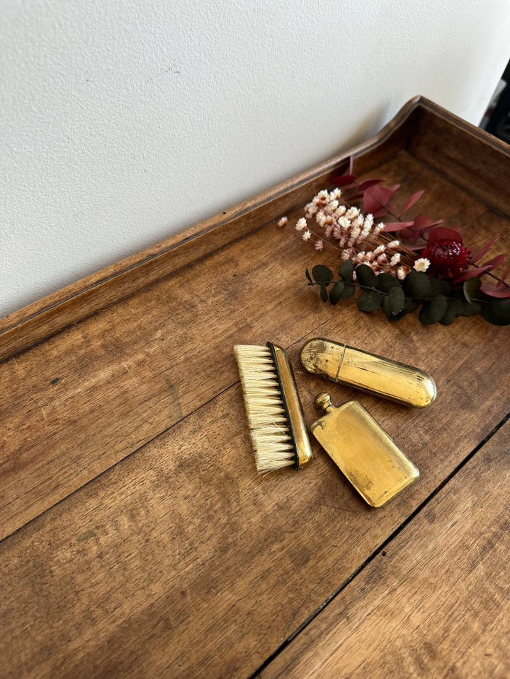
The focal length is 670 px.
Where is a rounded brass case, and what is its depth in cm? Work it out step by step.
Location: (369, 373)
Endpoints: (302, 350), (435, 394)
Apparent size = √((435 - 302)² + (394 - 350)²) = 140 px
True size ≈ 11.8 cm
Distance from the camera = focal length × true size / apparent size = 670 × 11.8 / 140 = 56.5 cm
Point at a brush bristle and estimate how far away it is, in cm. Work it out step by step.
Location: (265, 408)
Endpoints: (251, 344), (278, 467)
Apparent size = √((278 - 251)² + (467 - 344)²) = 126 px
True size ≈ 10.3 cm
Distance from the camera = focal length × true size / apparent size = 670 × 10.3 / 126 = 54.8 cm
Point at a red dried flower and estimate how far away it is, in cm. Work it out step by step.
Location: (446, 252)
Endpoints: (439, 226), (452, 277)
Apparent size = √((452 - 439)² + (277 - 226)²) = 53 px
True size ≈ 5.0 cm
Distance from the camera = focal length × true size / apparent size = 670 × 5.0 / 53 = 63.2 cm
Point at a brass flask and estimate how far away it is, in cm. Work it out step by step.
Location: (363, 451)
Endpoints: (316, 397), (398, 492)
Apparent size = √((398 - 316)² + (492 - 397)²) = 125 px
True size ≈ 9.9 cm
Distance from the camera = focal length × true size / apparent size = 670 × 9.9 / 125 = 53.1 cm
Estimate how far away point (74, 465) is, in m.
0.528
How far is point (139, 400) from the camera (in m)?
0.563
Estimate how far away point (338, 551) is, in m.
0.505
